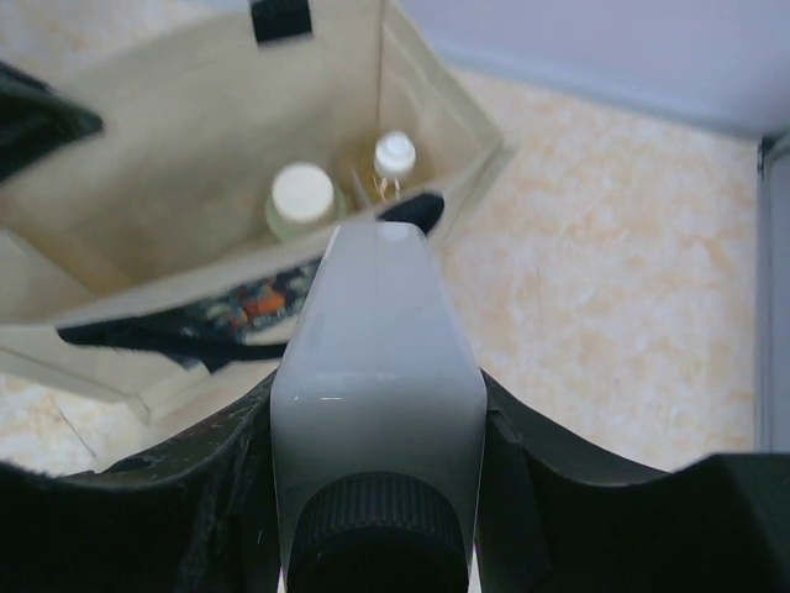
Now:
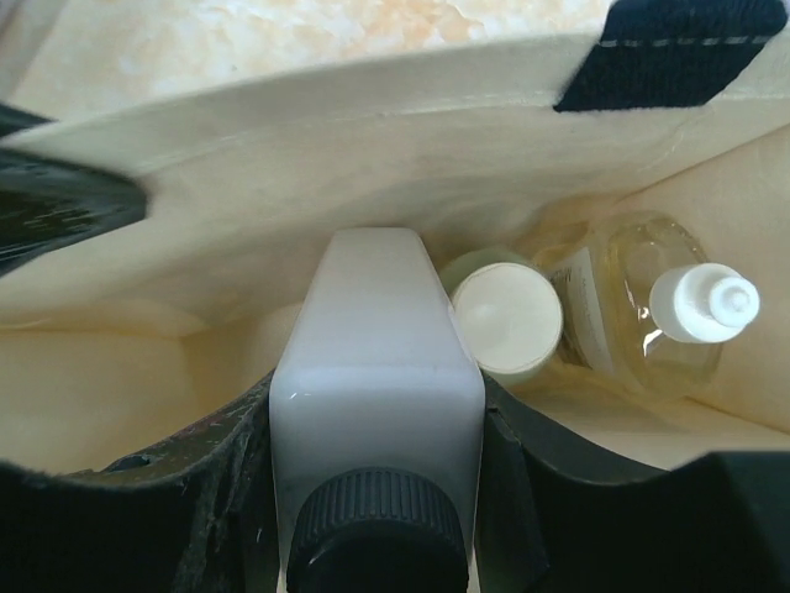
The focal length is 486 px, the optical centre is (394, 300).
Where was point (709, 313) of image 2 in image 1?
[389, 157]
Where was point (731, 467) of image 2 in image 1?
on the gripper
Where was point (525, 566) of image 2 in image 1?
on the gripper
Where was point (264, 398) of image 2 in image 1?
on the gripper
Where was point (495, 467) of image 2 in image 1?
on the gripper
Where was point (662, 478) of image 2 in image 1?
on the gripper
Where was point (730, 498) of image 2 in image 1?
on the gripper
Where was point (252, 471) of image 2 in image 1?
on the gripper
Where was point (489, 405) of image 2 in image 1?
on the gripper
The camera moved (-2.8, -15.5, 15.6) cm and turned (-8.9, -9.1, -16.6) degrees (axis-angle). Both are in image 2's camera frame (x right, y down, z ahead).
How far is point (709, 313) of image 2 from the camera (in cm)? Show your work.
In image 1: (389, 157)
Lens distortion: small
With the camera's turn undone = (389, 157) rotated by (8.9, 9.1, 16.6) degrees = (524, 84)
Parallax in y = 84 − 313 = -229 px
Pixels from centre = 84 − 300 = -216 px
Depth = (focal length × move down − pixels from centre × move ahead) / parallax = (486 × (-15.5) − (-216) × 15.6) / (-229) = (-7533 − (-3369.6)) / (-229) = -4163.4 / (-229) = 18.2 cm
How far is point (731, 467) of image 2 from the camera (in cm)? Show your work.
In image 1: it moves with the camera, so can't triangulate
Estimated depth ≈ 3.6 cm
